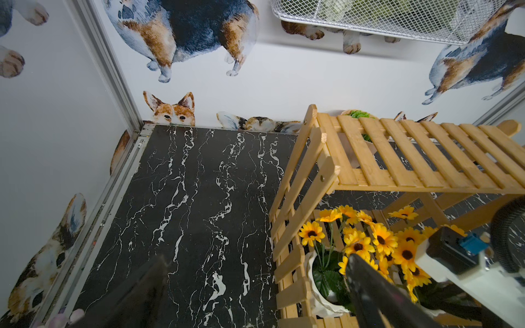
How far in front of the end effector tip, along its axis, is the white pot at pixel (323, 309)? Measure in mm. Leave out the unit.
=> 84
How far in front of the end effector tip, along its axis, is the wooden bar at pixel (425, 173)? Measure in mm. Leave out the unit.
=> 99
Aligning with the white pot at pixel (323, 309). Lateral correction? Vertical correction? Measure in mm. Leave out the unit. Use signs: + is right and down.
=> (97, 214)
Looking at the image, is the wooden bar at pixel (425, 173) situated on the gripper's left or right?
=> right
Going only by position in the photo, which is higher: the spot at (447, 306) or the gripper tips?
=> the gripper tips
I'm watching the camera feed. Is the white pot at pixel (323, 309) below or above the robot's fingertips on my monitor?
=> below
